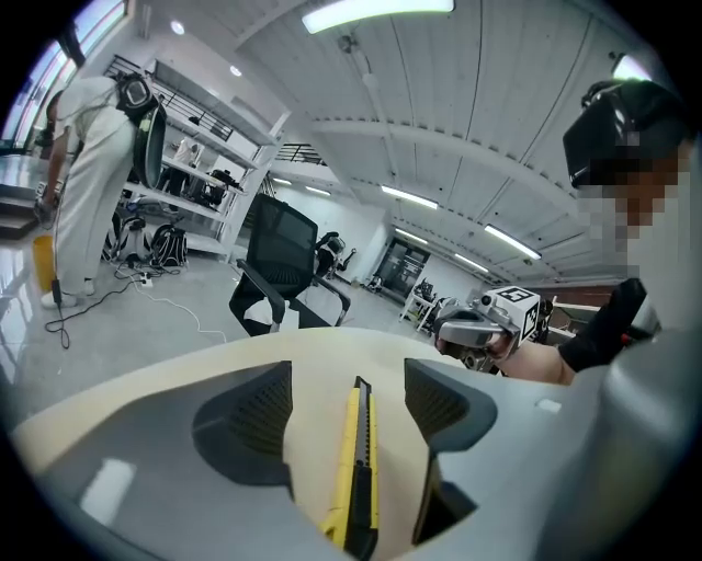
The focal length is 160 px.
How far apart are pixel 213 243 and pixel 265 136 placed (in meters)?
1.69

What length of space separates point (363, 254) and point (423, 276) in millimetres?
1762

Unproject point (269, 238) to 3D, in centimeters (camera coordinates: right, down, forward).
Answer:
(-40.3, -20.3, 77.3)

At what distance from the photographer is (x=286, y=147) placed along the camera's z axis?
4439 millimetres

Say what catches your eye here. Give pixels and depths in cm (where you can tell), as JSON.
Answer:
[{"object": "black office chair", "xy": [281, 263], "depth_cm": 88.4}, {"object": "utility knife", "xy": [357, 471]}]

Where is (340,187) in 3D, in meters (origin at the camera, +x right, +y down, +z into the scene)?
(-0.234, -2.444, 4.109)

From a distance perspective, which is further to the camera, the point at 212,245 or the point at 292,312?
the point at 212,245

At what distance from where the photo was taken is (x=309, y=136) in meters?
2.53

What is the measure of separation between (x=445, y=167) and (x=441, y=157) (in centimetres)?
19.5

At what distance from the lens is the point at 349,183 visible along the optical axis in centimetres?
396.7

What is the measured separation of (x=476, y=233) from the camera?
2.98 metres

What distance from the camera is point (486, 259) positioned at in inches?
142.34

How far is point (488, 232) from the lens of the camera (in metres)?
2.67

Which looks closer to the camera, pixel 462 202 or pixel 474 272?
pixel 462 202

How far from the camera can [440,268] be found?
166.38 inches

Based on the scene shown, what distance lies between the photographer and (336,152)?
306.2 centimetres

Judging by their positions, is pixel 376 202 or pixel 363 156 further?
pixel 376 202

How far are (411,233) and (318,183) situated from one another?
3010 mm
